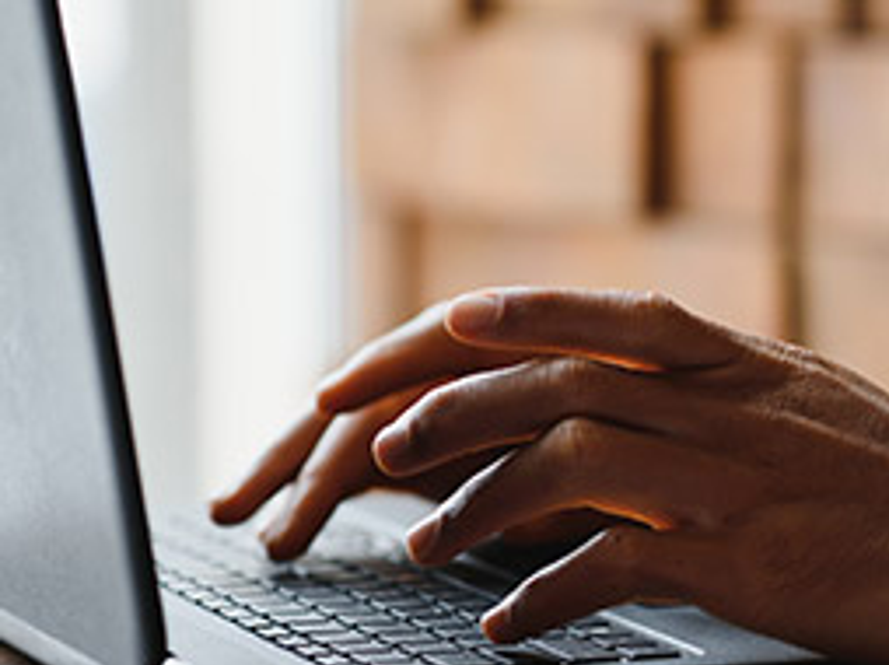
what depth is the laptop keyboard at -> I'd say 1.031 m.
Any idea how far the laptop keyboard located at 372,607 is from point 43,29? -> Straight line: 0.239 m.
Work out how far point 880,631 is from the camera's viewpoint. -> Somewhere near 0.948 m.
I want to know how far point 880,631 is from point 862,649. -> About 0.008 m.
